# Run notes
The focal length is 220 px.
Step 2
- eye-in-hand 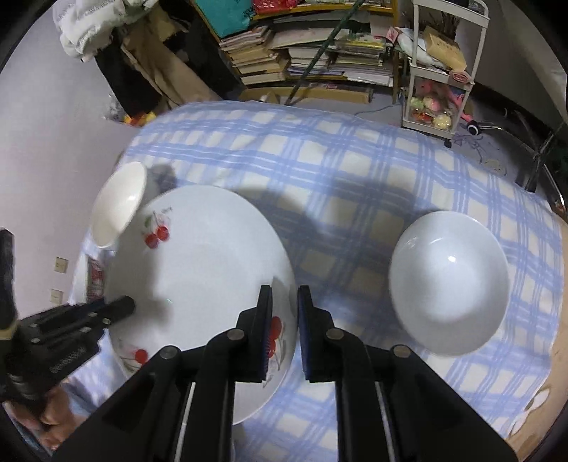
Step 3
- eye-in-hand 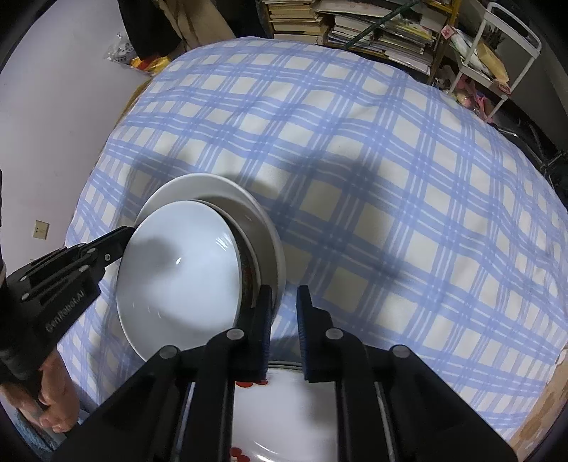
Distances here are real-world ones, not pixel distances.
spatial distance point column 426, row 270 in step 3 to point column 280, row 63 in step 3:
11 in
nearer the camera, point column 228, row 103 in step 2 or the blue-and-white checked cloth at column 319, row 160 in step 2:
The blue-and-white checked cloth at column 319, row 160 in step 2
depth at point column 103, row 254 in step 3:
5 in
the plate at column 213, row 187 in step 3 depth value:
5 in
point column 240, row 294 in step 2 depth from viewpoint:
6 in
